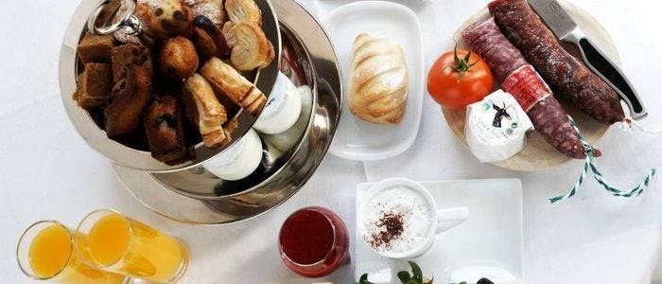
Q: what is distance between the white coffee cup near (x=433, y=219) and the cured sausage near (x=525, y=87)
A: Around 0.188 meters, point to point.
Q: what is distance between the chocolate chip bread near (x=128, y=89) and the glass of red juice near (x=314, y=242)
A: Around 0.323 meters, point to point.
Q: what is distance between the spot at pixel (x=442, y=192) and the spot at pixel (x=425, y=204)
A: Around 0.080 meters, point to point.
